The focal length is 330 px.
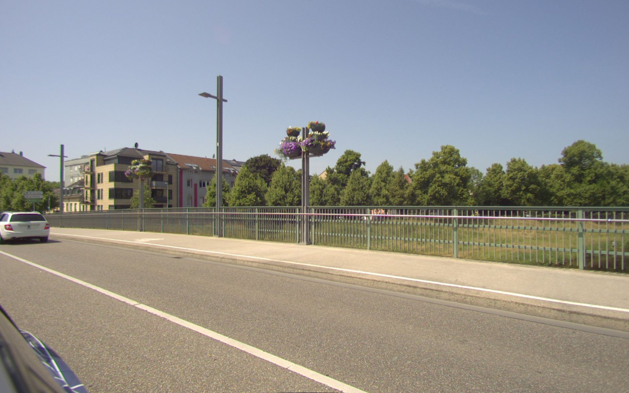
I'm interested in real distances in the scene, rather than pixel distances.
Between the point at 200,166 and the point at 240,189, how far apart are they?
26.4 m

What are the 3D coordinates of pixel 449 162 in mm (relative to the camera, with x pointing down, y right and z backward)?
(-7126, 31203, -72886)

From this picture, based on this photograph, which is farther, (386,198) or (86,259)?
(386,198)

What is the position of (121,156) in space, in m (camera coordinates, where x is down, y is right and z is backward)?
(-6.37, -31.76, -55.15)

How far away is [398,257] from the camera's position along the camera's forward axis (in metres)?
45.8

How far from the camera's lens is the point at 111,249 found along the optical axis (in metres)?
12.8

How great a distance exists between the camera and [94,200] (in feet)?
186

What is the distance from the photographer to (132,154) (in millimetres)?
58209

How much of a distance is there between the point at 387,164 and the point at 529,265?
39.3m

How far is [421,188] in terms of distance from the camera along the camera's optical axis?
68.9 m

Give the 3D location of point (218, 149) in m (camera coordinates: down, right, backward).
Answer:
(-1.97, -4.05, -14.43)

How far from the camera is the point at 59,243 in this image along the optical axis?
15578 mm

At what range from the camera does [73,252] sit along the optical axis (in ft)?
38.0

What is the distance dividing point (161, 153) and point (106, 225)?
4565 centimetres

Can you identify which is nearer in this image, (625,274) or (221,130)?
(625,274)

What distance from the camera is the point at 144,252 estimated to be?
38.0 ft

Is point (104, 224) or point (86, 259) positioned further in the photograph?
point (104, 224)

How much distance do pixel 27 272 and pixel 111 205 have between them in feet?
169

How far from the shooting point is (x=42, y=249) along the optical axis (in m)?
13.0

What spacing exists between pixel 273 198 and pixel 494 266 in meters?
30.5

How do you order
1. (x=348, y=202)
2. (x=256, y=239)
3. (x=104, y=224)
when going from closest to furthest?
(x=256, y=239) → (x=104, y=224) → (x=348, y=202)

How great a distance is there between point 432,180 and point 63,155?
202ft

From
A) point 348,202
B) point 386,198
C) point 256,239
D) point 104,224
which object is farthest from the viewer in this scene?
point 386,198
